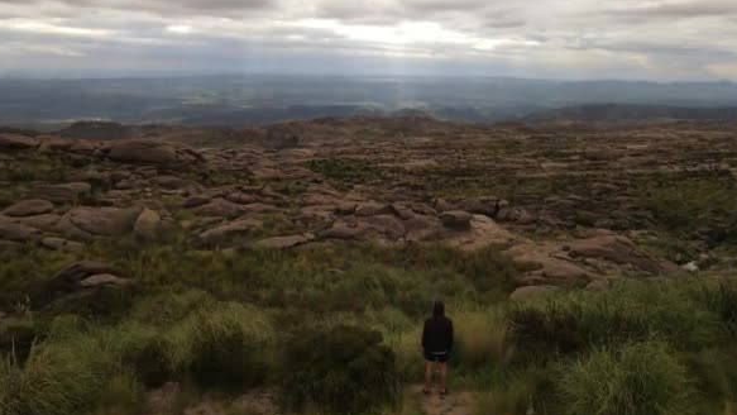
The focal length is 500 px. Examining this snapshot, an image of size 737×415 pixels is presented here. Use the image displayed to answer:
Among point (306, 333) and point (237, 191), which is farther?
point (237, 191)

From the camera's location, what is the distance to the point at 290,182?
3641cm

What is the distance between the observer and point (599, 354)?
7.98m

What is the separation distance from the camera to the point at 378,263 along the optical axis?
1816 cm

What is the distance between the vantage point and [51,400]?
7273 mm

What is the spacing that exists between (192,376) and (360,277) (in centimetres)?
796

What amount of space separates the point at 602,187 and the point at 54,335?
1469 inches

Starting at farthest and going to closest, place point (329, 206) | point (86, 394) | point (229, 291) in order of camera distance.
point (329, 206) > point (229, 291) > point (86, 394)

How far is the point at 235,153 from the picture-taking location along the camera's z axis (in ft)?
181

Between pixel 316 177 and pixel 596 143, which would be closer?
pixel 316 177

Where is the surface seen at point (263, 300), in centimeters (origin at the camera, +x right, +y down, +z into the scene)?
(-302, 267, 1441)

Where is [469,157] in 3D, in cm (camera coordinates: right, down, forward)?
(1244, -615, 6182)

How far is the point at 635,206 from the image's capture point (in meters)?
31.8

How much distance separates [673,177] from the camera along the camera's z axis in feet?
135

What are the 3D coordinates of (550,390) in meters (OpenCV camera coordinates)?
(2.84, 2.85, 7.88)

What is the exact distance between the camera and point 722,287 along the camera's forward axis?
10.4m

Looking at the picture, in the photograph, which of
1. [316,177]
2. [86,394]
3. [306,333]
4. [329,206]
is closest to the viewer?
[86,394]

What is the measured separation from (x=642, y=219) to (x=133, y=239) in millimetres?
26608

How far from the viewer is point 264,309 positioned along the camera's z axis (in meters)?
13.6

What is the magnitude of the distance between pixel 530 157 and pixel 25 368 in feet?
193

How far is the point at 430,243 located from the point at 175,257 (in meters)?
10.1

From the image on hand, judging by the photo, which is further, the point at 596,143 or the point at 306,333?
the point at 596,143

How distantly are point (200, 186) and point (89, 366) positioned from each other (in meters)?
23.3
